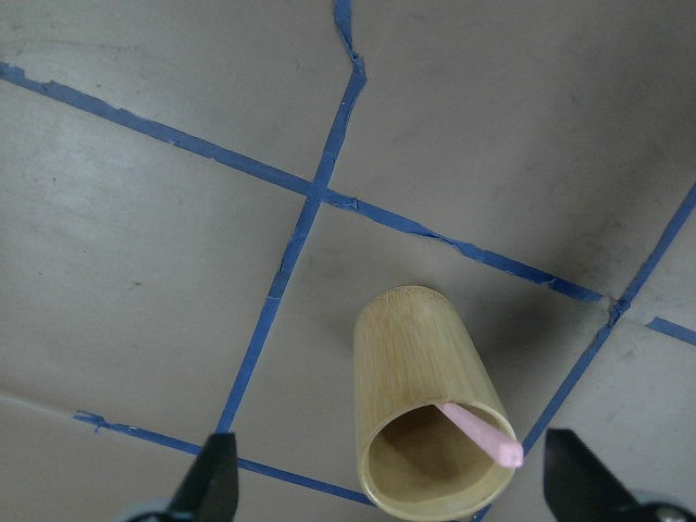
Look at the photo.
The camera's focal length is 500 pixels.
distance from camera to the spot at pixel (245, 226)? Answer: ~33.8 centimeters.
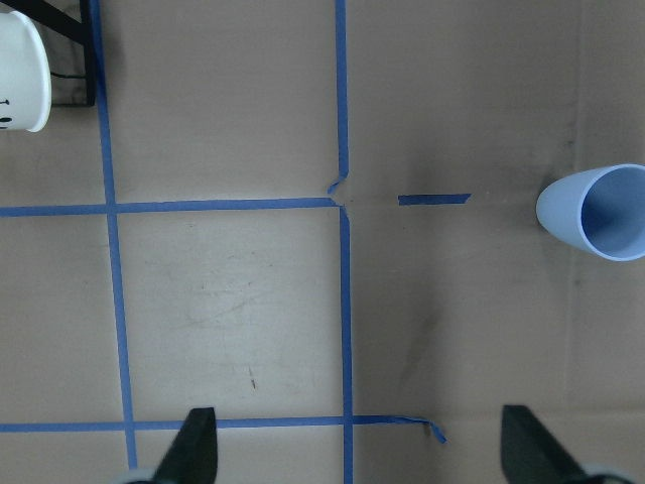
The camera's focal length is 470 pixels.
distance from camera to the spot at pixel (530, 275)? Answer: ~49.1 centimeters.
